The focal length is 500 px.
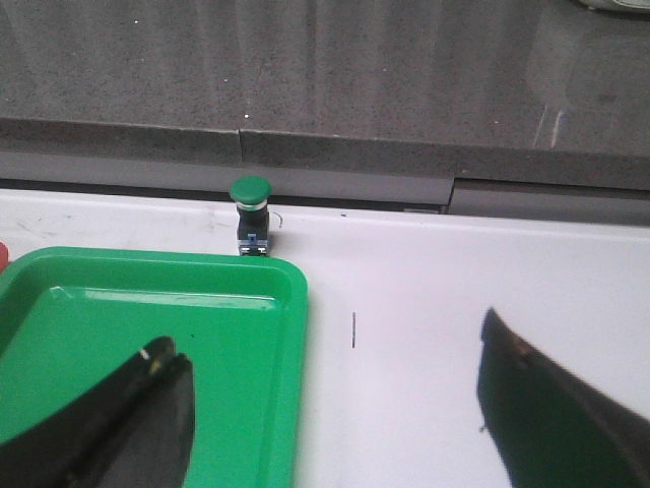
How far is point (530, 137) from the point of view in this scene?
0.504 metres

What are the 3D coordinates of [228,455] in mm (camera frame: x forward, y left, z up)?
(348, 65, -154)

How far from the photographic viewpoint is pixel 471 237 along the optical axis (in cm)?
53.1

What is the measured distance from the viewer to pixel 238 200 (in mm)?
450

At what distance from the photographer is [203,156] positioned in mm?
516

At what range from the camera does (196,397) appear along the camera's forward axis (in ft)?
1.247

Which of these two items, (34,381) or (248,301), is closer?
(34,381)

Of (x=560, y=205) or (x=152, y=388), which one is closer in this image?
(x=152, y=388)

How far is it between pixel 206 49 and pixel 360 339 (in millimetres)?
427

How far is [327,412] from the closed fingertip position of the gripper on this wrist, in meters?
0.280

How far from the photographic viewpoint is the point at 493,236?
0.534 m

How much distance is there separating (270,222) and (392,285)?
0.495 feet

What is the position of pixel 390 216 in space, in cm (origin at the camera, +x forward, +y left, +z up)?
(55.4, -7.6, 1.8)

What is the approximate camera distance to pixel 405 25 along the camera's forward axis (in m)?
0.728

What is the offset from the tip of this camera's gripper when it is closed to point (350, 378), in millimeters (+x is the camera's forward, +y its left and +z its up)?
(283, -20, -85)

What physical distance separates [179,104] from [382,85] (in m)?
0.229

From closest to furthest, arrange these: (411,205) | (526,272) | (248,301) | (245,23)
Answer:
(248,301), (526,272), (411,205), (245,23)

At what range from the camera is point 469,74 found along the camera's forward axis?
24.09 inches

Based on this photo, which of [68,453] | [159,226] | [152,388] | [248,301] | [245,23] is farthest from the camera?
[245,23]

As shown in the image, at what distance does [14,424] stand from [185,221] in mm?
242

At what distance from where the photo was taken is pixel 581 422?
0.245 feet

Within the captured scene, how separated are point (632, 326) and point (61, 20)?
77.6 centimetres

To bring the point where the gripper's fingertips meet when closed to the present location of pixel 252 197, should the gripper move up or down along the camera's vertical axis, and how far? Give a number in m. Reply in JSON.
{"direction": "up", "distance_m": 0.063}

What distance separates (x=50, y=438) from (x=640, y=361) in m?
0.469

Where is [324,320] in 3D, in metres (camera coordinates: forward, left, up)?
(0.441, -0.002, -0.078)

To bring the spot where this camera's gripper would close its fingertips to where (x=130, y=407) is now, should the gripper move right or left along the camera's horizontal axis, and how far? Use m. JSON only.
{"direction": "left", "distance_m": 0.036}
